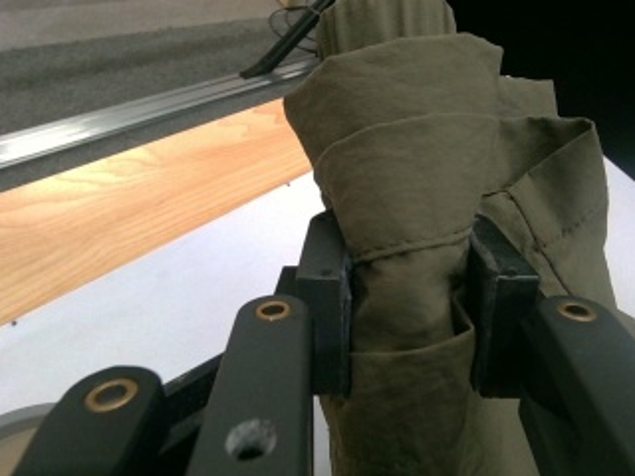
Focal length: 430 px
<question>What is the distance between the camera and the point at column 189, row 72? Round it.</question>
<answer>Approx. 145 centimetres</answer>
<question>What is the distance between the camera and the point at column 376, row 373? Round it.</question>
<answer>Approx. 8 centimetres</answer>
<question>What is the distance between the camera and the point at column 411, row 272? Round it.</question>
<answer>Approx. 8 centimetres</answer>
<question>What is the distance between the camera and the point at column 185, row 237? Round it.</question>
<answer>Approx. 31 centimetres</answer>
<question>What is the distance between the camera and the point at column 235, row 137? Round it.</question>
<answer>Approx. 40 centimetres</answer>
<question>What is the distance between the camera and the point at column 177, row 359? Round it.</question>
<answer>Approx. 26 centimetres</answer>
